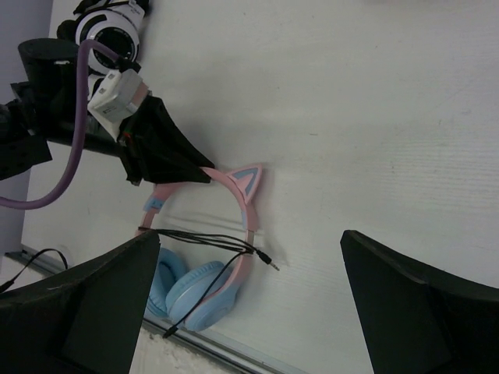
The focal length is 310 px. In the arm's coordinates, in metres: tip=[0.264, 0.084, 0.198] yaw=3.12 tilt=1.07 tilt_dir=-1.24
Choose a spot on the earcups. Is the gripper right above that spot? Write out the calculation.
Earcups: pixel (195, 292)
Spot straight below the gripper: (354, 231)
Offset right in the image ≈ -0.163 m
Offset up in the image ≈ -0.068 m
Image right, in the arm's axes = (cos(yaw), sin(yaw)) = (cos(3.12), sin(3.12)) = (-1.000, 0.022)
Image up, in the arm's axes = (-sin(yaw), cos(yaw)) = (-0.022, -1.000)
Move = offset right · image right + offset up · image up = -0.163 · (-1.000, 0.022) + (-0.068) · (-0.022, -1.000) = (0.164, 0.064) m
Target = tip + move = (0.264, 0.084) + (0.164, 0.064) = (0.428, 0.148) m
Distance to move = √(0.164² + 0.064²) = 0.176 m
Lined up (within 0.02 m)? 0.176 ≥ 0.02, so no
